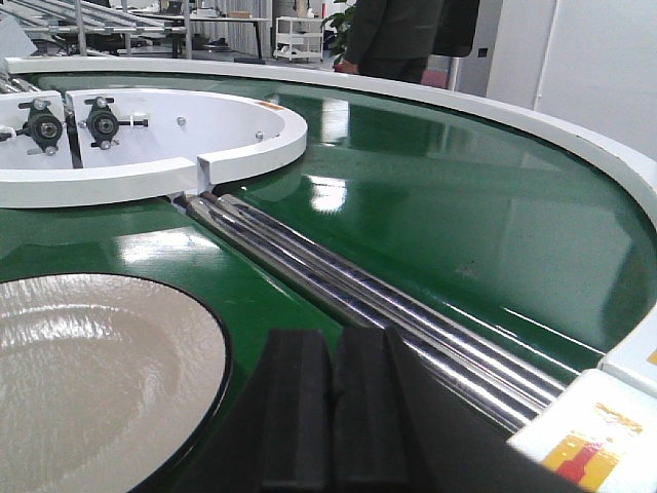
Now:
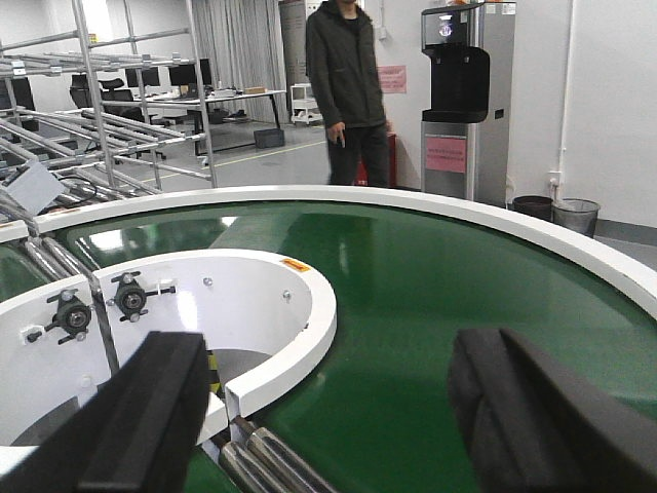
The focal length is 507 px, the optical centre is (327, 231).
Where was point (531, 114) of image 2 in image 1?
[513, 56]
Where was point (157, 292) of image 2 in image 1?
[130, 123]
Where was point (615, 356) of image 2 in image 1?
[559, 184]
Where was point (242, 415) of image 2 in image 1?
[212, 184]
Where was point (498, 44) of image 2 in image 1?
out of view
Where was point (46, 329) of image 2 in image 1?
[17, 133]
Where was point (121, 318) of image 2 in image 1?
[92, 144]
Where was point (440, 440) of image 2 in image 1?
[393, 212]
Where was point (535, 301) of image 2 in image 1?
[494, 152]
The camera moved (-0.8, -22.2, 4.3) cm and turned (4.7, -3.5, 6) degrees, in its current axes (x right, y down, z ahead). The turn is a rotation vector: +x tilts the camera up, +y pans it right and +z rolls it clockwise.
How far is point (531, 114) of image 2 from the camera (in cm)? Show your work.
Match in image 1: (513, 56)
Lens distortion: small
Corrected for the turn = (513, 56) rotated by (-4.7, 3.5, -6) degrees = (526, 78)
Parallax in y = 78 − 114 = -36 px
Pixels from centre = 78 − 231 = -153 px
Depth = (focal length × move down − pixels from centre × move ahead) / parallax = (507 × (-22.2) − (-153) × 4.3) / (-36) = (-11255.4 − (-657.9)) / (-36) = -10597.5 / (-36) = 294.4 cm
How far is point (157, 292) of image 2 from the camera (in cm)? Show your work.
Match in image 1: (130, 123)
Lens distortion: small
Corrected for the turn = (130, 123) rotated by (-4.7, 3.5, -6) degrees = (159, 186)
Parallax in y = 186 − 292 = -106 px
Pixels from centre = 186 − 231 = -45 px
Depth = (focal length × move down − pixels from centre × move ahead) / parallax = (507 × (-22.2) − (-45) × 4.3) / (-106) = (-11255.4 − (-193.5)) / (-106) = -11061.9 / (-106) = 104.4 cm
